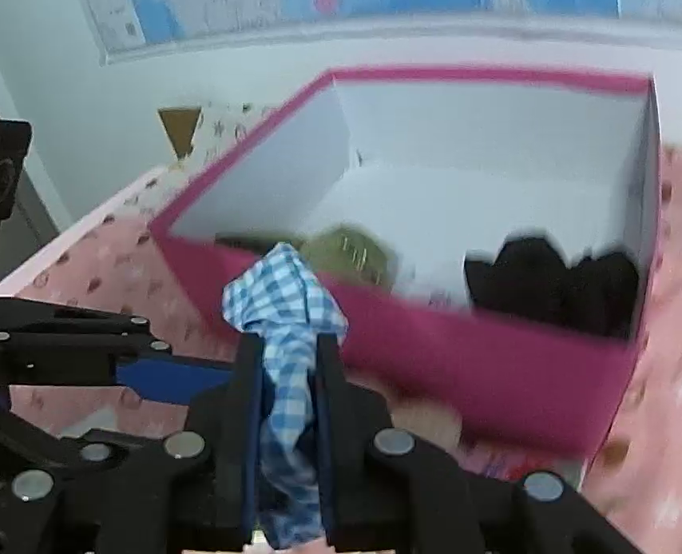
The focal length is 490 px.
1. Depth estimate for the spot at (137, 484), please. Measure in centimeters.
6.8cm.
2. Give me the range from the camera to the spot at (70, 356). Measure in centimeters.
15.6cm.
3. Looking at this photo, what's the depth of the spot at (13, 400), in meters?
0.341m.
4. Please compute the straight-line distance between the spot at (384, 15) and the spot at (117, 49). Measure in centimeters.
51.1cm.
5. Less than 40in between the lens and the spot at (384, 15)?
Yes.
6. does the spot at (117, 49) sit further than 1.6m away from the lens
No.
